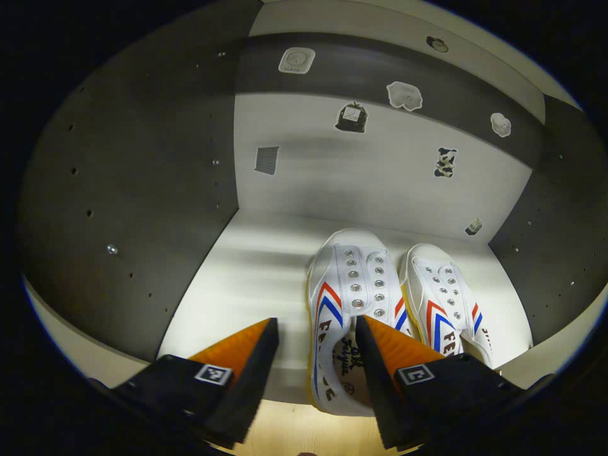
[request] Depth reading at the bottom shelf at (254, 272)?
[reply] 22.1 cm
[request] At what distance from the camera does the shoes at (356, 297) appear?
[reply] 14.3 cm
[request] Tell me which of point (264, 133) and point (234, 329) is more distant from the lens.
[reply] point (264, 133)
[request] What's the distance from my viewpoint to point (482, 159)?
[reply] 19.5 cm
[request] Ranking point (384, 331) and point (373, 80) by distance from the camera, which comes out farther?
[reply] point (373, 80)
